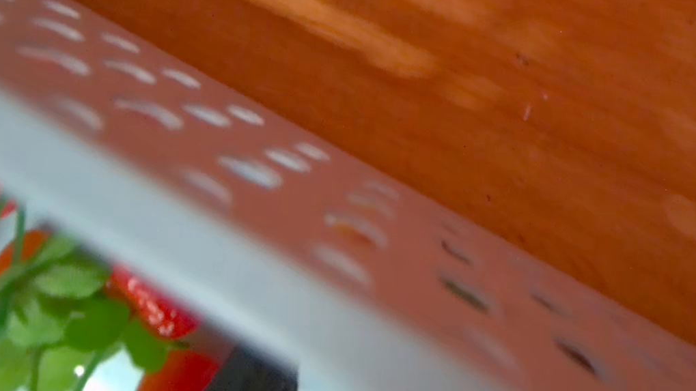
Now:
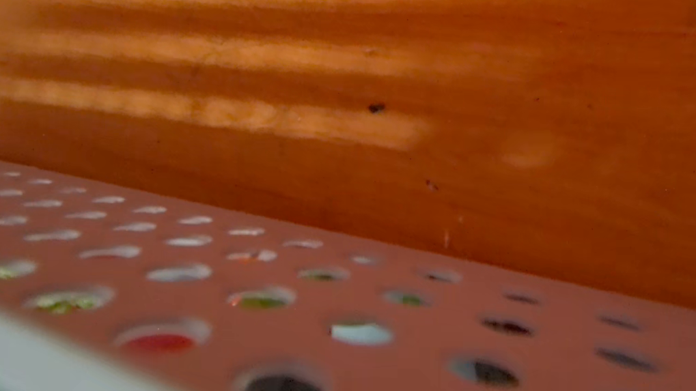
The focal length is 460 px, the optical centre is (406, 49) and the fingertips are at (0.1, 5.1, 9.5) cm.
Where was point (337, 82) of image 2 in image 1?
out of view
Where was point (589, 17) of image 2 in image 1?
out of view
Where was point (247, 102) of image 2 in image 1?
out of view
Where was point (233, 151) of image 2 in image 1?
out of view
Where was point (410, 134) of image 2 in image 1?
[509, 6]
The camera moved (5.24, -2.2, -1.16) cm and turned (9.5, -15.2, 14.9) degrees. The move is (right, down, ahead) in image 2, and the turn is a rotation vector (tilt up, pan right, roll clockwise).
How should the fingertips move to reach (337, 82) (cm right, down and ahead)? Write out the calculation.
In image 1: out of view, so can't triangulate
Depth ~ 12.6 cm
Right of the camera = (x - centre x) * depth / focal length = (337 - 406) * 12.6 / 460 = -1.9 cm
Down from the camera = (y - centre y) * depth / focal length = (82 - 49) * 12.6 / 460 = 0.9 cm
From the fingertips = (right, down, depth) - fingertips = (-1.9, 0.9, 12.6) - (0.1, 5.1, 9.5) = (-2.0, -4.2, 3.1) cm
Would closing now pinch that exact spot? no
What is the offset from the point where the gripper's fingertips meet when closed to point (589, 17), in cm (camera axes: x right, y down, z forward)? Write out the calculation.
In image 1: out of view, so can't triangulate
Depth ~ 10.5 cm
Right of the camera = (x - centre x) * depth / focal length = (589 - 406) * 10.5 / 460 = 4.2 cm
Down from the camera = (y - centre y) * depth / focal length = (17 - 49) * 10.5 / 460 = -0.7 cm
From the fingertips = (right, down, depth) - fingertips = (4.2, -0.7, 10.5) - (0.1, 5.1, 9.5) = (4.1, -5.8, 1.0) cm
Would closing now pinch that exact spot? no
